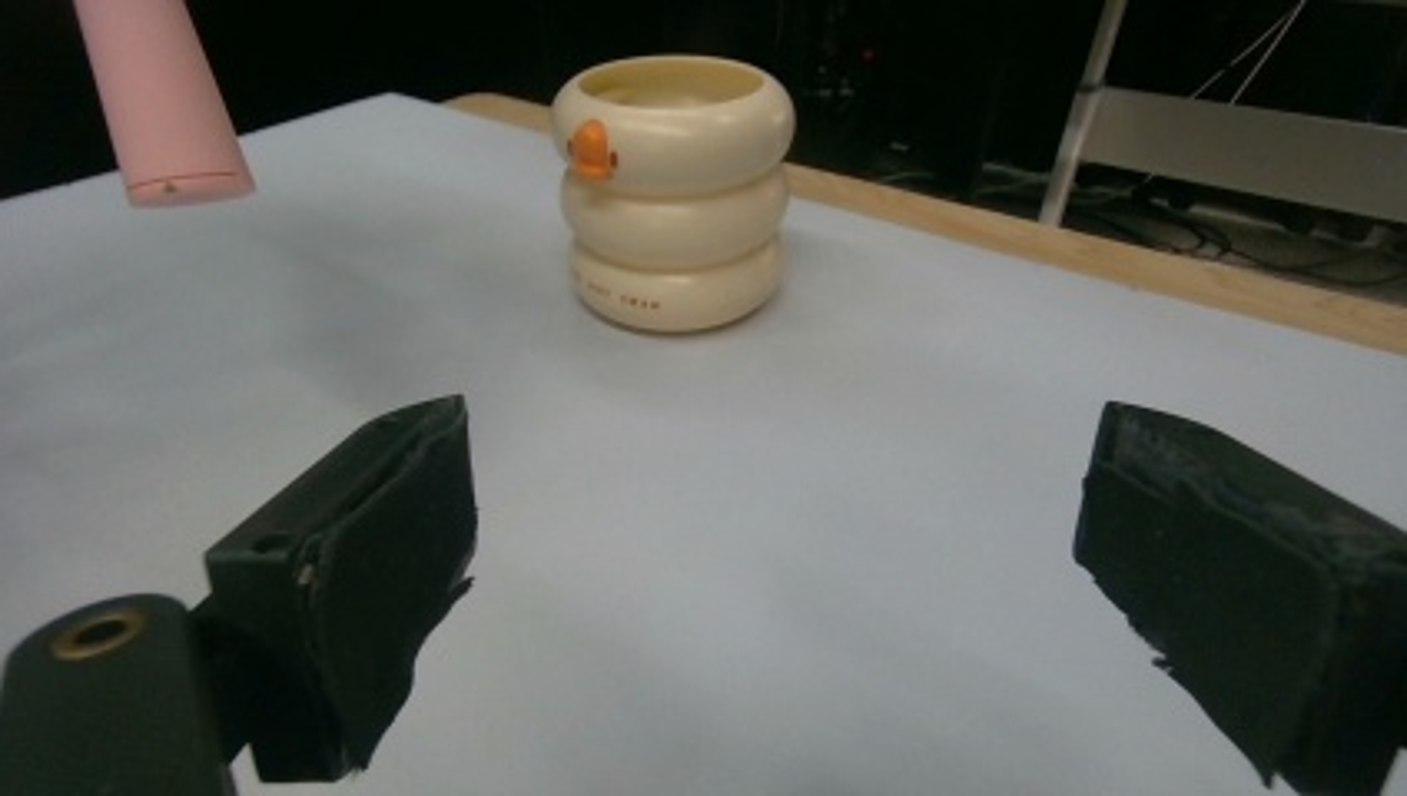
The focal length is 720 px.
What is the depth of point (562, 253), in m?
0.391
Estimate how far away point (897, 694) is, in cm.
19.1
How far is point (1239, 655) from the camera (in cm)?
6.9
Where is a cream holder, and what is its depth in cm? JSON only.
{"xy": [671, 124], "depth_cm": 26.9}
